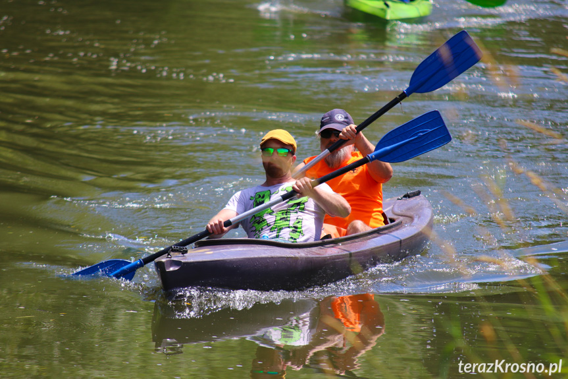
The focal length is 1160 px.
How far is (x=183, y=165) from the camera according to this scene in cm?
1436

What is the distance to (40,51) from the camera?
2437cm

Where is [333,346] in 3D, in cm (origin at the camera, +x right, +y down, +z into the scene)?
(27, 85, 625)

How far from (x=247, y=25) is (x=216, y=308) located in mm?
23737

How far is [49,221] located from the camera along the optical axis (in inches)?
431

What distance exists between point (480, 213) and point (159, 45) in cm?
1586

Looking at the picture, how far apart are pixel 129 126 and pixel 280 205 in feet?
29.5

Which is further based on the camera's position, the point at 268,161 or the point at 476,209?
the point at 476,209

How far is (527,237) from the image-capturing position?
10.4 metres

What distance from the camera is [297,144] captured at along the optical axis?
1529 cm

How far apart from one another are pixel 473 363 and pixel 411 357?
13.9 inches

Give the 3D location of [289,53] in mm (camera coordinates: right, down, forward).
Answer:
(131, -3024, 25687)

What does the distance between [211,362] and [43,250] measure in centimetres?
404

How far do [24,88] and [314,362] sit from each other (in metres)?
14.7

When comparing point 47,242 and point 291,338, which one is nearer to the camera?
point 291,338

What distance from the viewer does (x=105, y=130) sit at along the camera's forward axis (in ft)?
53.9

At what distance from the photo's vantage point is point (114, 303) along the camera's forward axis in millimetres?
7613

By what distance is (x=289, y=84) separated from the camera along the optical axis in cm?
2127

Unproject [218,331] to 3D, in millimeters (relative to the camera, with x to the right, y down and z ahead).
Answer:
(-386, 834, 6789)

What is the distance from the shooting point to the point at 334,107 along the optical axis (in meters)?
18.4

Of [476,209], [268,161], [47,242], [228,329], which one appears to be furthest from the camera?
[476,209]

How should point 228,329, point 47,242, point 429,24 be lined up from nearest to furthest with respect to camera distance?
point 228,329 < point 47,242 < point 429,24

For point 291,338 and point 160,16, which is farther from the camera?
point 160,16
